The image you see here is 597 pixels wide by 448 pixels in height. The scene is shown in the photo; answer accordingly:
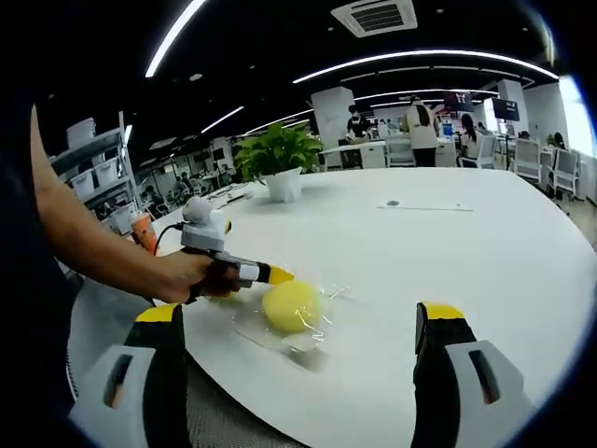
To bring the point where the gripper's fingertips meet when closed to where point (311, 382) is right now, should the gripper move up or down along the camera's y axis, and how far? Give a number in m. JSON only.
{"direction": "down", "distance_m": 0.125}

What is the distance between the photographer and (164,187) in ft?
16.93

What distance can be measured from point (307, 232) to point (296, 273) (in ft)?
0.55

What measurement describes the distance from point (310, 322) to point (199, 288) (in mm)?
175

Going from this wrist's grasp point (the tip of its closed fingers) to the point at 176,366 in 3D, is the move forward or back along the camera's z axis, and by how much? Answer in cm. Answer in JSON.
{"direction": "back", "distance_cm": 7.5}

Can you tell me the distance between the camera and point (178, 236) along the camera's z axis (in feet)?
2.50

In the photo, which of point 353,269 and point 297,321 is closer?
point 297,321

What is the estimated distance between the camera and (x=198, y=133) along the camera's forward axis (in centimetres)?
517.9

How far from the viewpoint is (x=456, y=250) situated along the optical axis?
286 mm

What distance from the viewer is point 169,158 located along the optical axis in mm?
5128

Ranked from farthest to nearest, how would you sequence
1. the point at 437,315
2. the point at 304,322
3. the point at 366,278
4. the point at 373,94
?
the point at 373,94 > the point at 366,278 > the point at 304,322 > the point at 437,315

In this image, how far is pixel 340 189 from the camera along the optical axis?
2.726 feet

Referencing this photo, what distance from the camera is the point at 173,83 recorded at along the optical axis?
227.2cm

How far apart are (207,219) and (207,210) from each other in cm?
1.3

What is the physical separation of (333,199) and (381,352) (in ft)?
1.94

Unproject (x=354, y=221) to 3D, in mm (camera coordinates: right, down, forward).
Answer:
(144, 4, 513)

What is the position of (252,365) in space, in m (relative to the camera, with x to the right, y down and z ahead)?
(-0.061, 0.186, 0.196)

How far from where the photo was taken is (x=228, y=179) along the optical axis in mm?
5320

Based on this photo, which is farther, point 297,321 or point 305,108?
point 305,108

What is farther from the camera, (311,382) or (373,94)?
(373,94)

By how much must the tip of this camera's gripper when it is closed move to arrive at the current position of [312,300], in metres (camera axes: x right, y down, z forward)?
(0.004, 0.047, 0.110)

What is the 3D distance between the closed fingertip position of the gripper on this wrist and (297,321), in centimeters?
12.0

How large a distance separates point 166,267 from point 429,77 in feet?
22.14

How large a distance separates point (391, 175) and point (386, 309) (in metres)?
0.78

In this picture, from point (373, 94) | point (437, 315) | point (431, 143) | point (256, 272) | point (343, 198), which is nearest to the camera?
point (437, 315)

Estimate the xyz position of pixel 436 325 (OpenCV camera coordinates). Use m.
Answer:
(0.061, 0.047, 0.063)

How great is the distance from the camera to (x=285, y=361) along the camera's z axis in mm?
197
